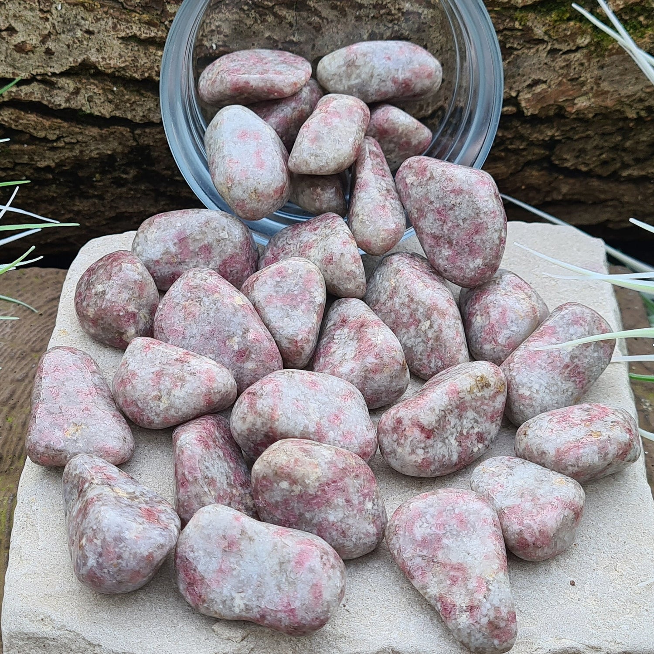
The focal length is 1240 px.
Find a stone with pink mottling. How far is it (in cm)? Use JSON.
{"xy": [258, 572], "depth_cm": 22.1}
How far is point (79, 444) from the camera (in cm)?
24.9
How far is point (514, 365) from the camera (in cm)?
26.6
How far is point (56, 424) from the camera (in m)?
0.251
